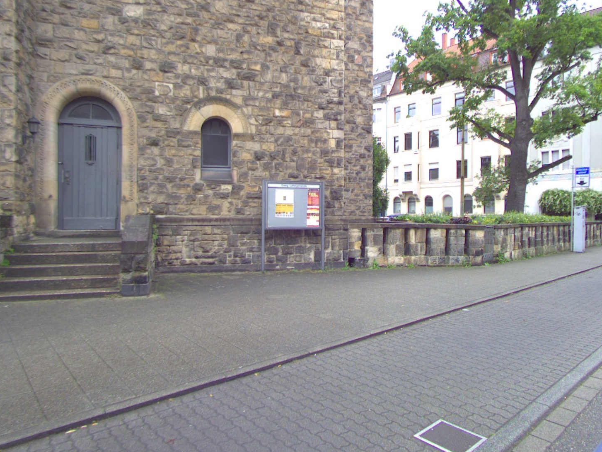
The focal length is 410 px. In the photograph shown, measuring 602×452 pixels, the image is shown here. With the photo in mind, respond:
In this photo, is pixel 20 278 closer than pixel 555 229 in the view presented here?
Yes

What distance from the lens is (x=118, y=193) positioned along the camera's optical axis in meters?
8.84

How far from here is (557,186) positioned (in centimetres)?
3720

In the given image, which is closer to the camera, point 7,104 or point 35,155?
point 7,104

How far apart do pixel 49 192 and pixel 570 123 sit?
2419 cm

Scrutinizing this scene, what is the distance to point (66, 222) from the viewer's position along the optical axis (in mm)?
8553

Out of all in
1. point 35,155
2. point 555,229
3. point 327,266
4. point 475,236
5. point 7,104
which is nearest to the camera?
point 7,104

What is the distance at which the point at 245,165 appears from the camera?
30.5 ft

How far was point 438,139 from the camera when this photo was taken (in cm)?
5066

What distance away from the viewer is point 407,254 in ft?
34.9

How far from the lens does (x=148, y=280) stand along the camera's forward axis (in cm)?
665

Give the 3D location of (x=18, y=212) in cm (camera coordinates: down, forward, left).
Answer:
(-23, 733, 502)

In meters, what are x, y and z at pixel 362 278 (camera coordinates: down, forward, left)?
(1.04, 8.55, -1.28)

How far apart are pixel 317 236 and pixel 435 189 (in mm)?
39949

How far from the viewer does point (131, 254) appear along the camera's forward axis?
6.52m

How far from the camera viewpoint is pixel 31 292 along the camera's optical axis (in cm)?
634

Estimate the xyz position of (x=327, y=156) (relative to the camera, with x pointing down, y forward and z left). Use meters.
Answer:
(-1.61, 9.87, -0.64)

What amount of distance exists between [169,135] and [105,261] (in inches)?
118

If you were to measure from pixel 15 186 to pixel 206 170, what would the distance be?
3577 millimetres

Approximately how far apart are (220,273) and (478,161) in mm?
39305

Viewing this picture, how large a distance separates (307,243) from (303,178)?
1.49 meters

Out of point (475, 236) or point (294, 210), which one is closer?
point (294, 210)

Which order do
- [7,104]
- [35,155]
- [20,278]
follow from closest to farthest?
[20,278]
[7,104]
[35,155]
